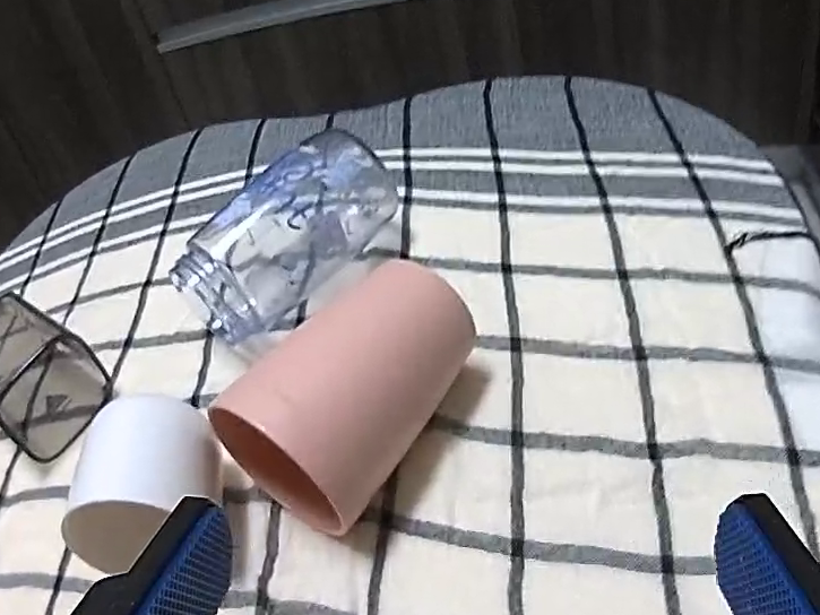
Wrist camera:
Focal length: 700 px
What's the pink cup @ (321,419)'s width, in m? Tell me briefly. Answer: The real-world width of the pink cup @ (321,419) is close to 0.066 metres.
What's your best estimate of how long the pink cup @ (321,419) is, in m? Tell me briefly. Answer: The real-world length of the pink cup @ (321,419) comes to approximately 0.123 metres.
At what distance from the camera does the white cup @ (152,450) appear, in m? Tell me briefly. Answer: The z-distance from the camera to the white cup @ (152,450) is 0.257 metres.
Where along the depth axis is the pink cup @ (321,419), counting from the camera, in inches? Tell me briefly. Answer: In this image, the depth of the pink cup @ (321,419) is roughly 9.9 inches.
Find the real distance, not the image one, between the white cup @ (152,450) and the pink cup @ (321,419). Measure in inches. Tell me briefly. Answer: Taking depth into account, the white cup @ (152,450) and the pink cup @ (321,419) are 3.0 inches apart.
